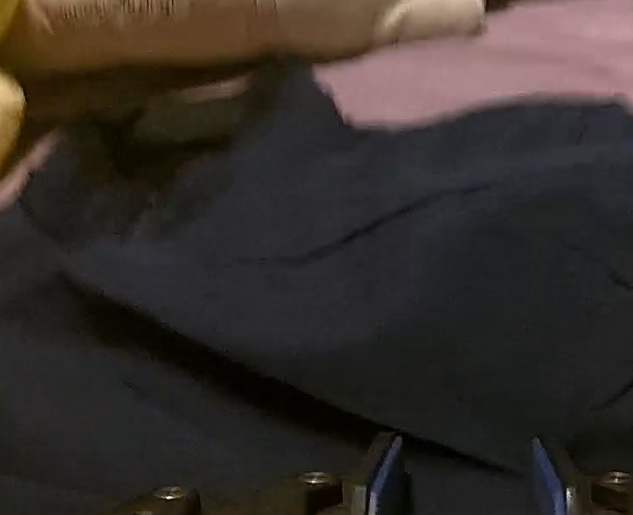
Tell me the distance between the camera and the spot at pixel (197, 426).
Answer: 8 inches
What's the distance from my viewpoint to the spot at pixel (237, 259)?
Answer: 10 inches
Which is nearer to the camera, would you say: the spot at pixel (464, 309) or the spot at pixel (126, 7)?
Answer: the spot at pixel (464, 309)
